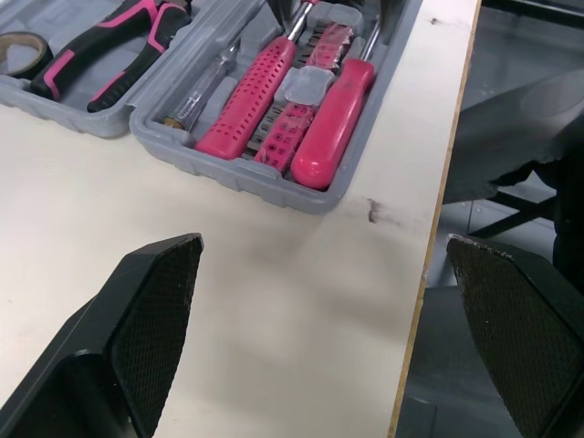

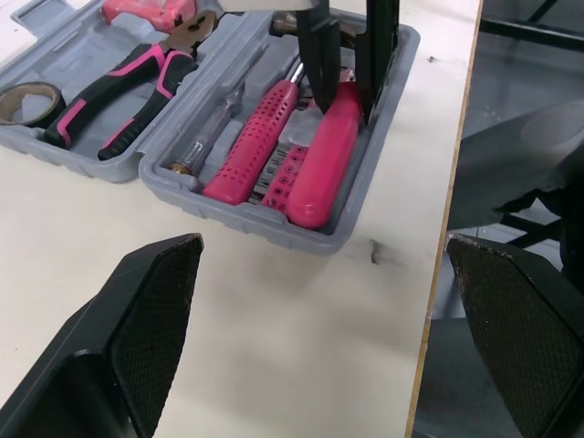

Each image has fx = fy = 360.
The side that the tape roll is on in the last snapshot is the left.
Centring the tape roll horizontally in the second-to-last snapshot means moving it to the right.
